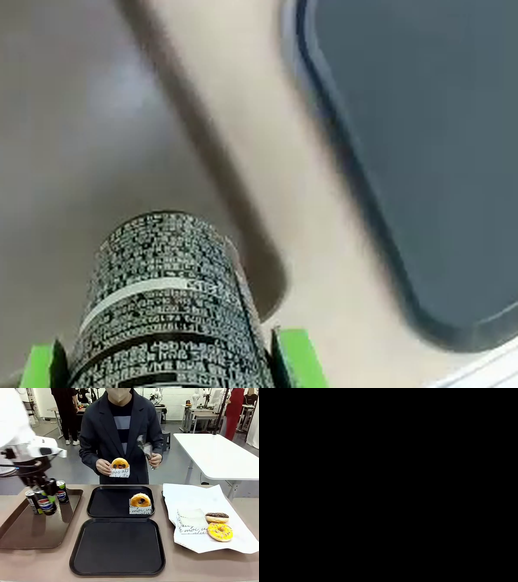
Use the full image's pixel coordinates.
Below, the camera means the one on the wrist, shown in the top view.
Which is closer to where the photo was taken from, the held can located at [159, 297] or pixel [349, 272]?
the held can located at [159, 297]
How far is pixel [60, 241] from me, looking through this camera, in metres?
0.34 metres
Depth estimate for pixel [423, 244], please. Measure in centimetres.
36 centimetres
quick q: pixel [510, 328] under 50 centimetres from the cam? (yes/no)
yes
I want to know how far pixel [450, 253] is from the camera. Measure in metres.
0.37 metres
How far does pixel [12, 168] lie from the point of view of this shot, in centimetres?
33 centimetres
